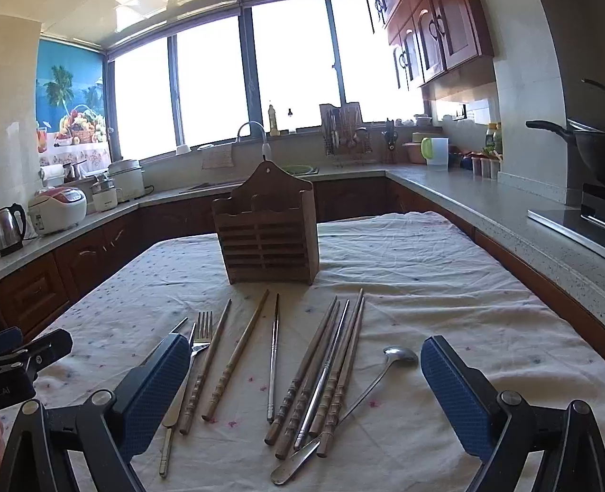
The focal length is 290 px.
Which is farther from the spot the photo was taken from, the steel spoon @ 380,374 or the cloth-covered table @ 440,270?
[A] the steel spoon [B] the cloth-covered table
[B]
Straight-line distance, the steel fork @ 201,338 to the cloth-covered table @ 440,270?
[A] 357 millimetres [B] 632 millimetres [C] 201 millimetres [D] 1121 millimetres
[A]
Need depth of the spot at 205,175 from the camera.
[A] 2018 millimetres [B] 3137 millimetres [C] 4878 millimetres
[A]
Of the slatted wooden holder @ 267,239 and the spot at 509,196, which lies nearer to the camera?
[A] the spot at 509,196 [B] the slatted wooden holder @ 267,239
[B]
So how far away from us is the spot at 451,118 in this picture?
[A] 972 millimetres [B] 1591 millimetres
[B]
Could you estimate how far the floral-clothed counter @ 416,270 is from the camera?
[A] 864 millimetres [B] 430 millimetres [C] 1738 millimetres [D] 3496 millimetres
[B]
